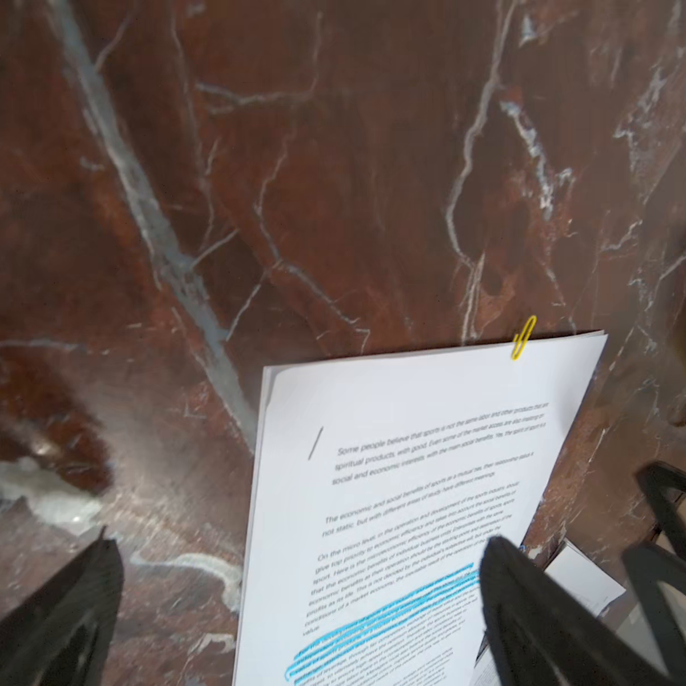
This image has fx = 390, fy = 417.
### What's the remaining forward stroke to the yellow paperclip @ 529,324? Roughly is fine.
~4 in

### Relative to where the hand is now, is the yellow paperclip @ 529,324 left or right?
right

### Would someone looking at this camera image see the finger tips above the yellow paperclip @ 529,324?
no

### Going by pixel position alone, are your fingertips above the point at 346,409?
no

